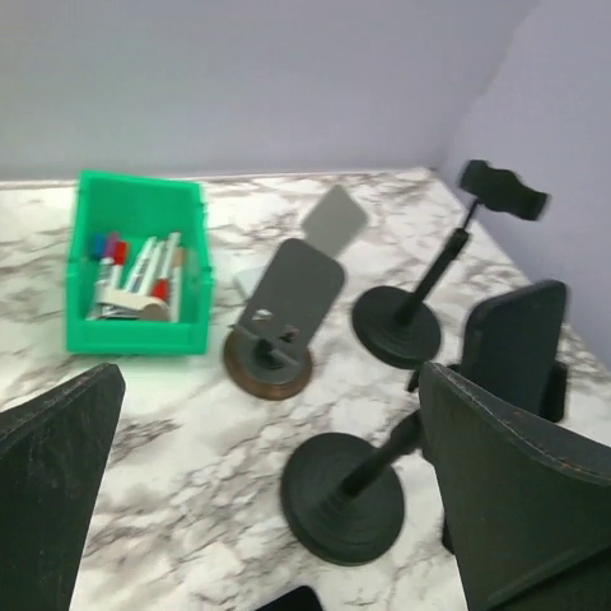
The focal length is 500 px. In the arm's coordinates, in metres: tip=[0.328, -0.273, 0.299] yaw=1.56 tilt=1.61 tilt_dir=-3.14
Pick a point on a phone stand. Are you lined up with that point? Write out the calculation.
Phone stand: at (295, 273)
Going straight down, the gripper lands at: (169, 597)
Gap right in the picture ≈ 0.059 m
Gap up in the picture ≈ 0.232 m
Picture right, in the arm's axes = (cos(yaw), sin(yaw)) = (cos(1.56), sin(1.56)) = (0.011, 1.000)
Picture up, in the arm's axes = (-sin(yaw), cos(yaw)) = (-1.000, 0.011)
Move = gap right × picture right + gap up × picture up = 0.059 × (0.011, 1.000) + 0.232 × (-1.000, 0.011) = (-0.231, 0.062) m
Target = tip + move = (0.328, -0.273) + (-0.231, 0.062) = (0.097, -0.211) m
Distance to move = √((-0.231)² + 0.062²) = 0.239 m
Lined up (within 0.02 m)? 0.239 ≥ 0.02, so no
